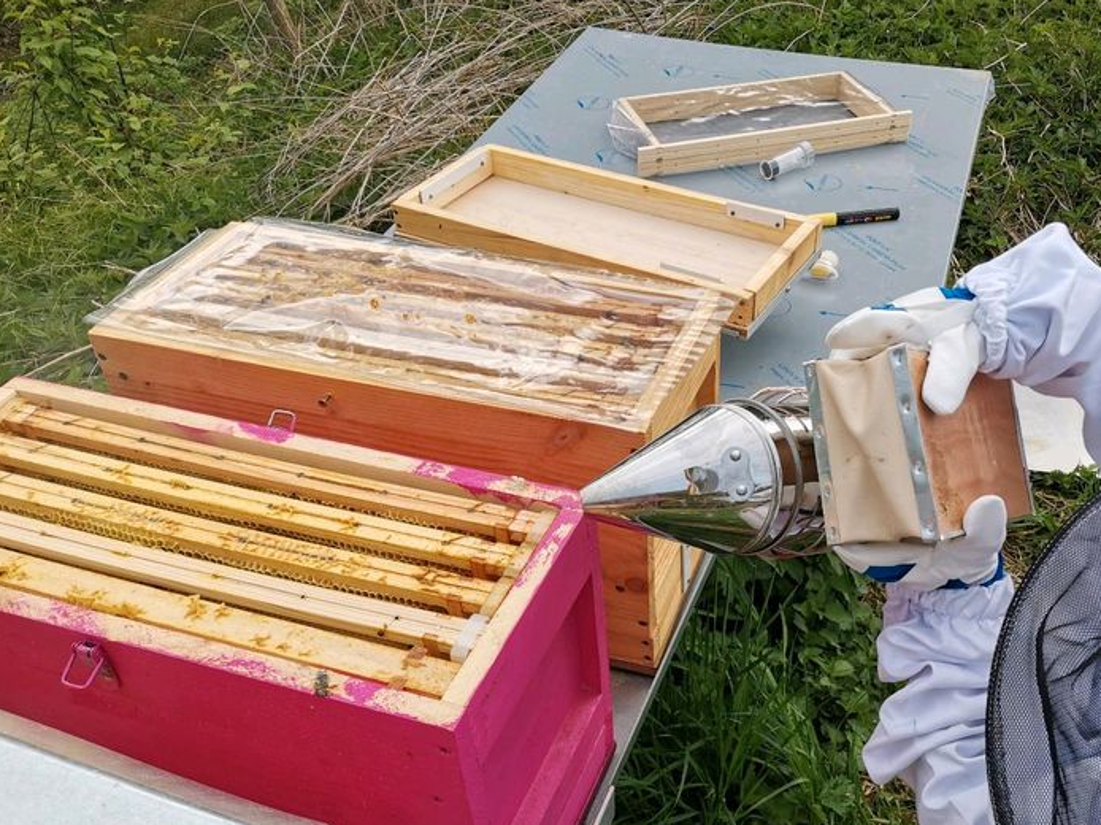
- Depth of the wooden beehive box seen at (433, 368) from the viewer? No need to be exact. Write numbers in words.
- ninety centimetres
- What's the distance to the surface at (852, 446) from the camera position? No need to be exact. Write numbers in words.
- seventy-seven centimetres
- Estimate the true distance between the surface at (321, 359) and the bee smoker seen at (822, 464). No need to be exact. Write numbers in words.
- thirty-seven centimetres
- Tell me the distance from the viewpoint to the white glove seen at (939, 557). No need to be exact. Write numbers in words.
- eighty-two centimetres
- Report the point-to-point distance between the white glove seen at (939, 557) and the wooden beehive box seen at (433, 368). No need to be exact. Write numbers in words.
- thirty-seven centimetres
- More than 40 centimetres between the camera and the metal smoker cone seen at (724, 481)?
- yep
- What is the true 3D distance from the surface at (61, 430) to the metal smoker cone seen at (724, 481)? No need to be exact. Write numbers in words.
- forty-four centimetres
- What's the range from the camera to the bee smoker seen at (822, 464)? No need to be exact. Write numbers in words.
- seventy-seven centimetres
